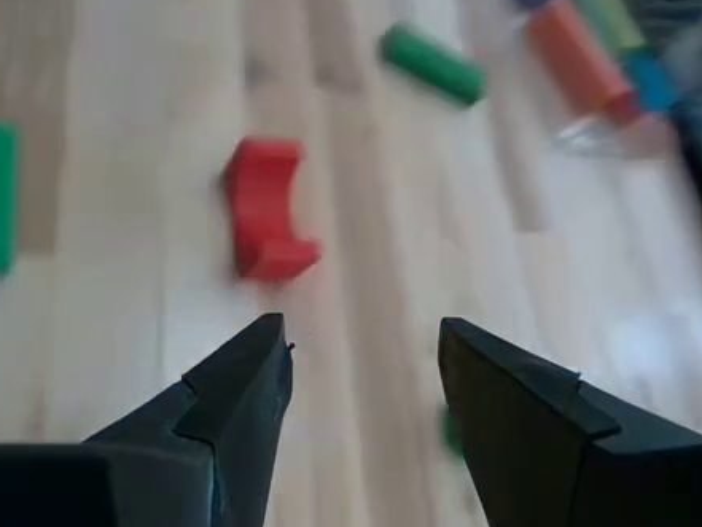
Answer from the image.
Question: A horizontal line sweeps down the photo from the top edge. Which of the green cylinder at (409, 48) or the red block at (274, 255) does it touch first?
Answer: The green cylinder

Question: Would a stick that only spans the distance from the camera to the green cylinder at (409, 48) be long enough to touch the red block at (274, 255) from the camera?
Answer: Yes

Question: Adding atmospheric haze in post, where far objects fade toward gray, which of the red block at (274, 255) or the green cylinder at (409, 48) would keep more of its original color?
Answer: The red block

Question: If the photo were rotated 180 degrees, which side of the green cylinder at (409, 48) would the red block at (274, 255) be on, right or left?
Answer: Right

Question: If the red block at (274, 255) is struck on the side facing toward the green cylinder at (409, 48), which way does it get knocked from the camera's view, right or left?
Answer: Left

